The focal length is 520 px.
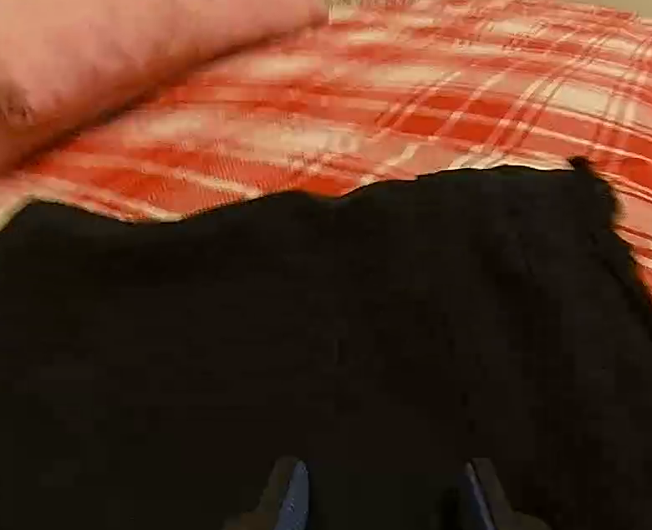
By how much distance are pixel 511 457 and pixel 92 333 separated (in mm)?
158

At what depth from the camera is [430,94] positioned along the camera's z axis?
42.4 centimetres

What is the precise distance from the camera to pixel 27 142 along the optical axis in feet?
1.514

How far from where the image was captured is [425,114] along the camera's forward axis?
0.386m

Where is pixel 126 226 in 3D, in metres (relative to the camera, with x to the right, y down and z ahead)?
(-0.094, -0.020, 0.230)

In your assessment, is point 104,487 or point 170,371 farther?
point 170,371

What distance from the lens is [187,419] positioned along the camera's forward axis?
0.149 metres

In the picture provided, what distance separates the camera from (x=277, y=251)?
0.648ft

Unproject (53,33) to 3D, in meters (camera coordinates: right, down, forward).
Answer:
(-0.277, -0.241, 0.429)

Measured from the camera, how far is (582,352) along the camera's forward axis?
0.420 ft

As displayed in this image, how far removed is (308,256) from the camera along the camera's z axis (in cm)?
19.3

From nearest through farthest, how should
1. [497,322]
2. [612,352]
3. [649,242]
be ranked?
1. [612,352]
2. [497,322]
3. [649,242]

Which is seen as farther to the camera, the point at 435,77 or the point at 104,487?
the point at 435,77

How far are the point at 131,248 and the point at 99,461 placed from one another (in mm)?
102

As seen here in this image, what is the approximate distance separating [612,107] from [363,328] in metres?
0.350

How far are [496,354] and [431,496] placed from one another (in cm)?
4.6

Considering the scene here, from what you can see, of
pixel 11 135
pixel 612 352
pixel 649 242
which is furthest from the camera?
pixel 11 135

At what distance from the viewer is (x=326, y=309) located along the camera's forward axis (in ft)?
0.572

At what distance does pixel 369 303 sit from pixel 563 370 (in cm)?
6.9

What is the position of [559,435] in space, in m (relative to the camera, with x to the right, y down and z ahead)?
(0.058, 0.042, 0.114)

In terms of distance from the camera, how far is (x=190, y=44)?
0.578m

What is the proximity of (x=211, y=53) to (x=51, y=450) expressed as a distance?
1.933 feet
